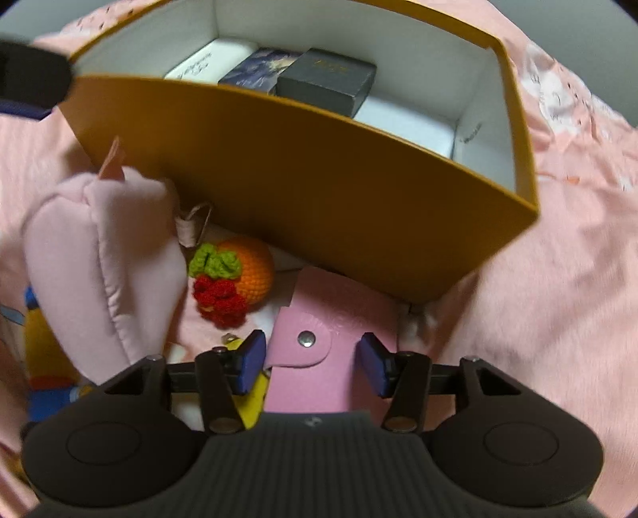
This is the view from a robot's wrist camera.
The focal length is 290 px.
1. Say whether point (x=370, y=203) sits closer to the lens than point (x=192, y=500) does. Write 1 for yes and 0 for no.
0
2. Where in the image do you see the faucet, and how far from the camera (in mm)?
I can't find the faucet in this picture.
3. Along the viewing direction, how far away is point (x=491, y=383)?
In camera coordinates, point (x=491, y=383) has a depth of 71 millimetres.
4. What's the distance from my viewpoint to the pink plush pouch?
The distance from the camera to the pink plush pouch comes out to 83 millimetres.
